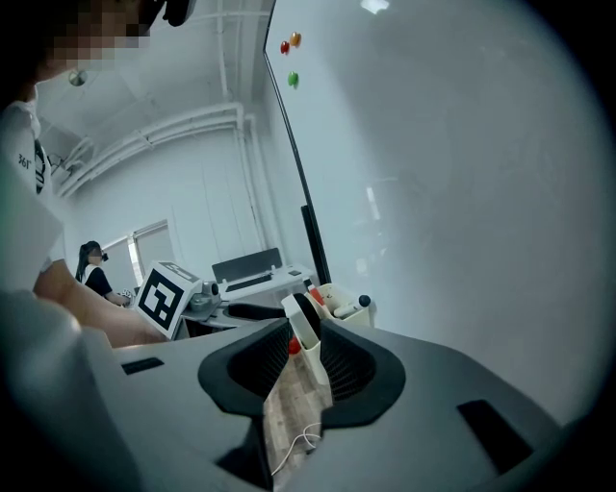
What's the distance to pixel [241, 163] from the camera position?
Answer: approx. 1.72 metres
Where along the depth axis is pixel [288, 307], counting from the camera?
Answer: approx. 0.19 metres
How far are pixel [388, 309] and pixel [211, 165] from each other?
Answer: approx. 2.29 metres
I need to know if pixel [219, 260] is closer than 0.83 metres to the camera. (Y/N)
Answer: N
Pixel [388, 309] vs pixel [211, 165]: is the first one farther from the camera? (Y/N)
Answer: N
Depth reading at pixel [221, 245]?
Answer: approx. 1.66 metres
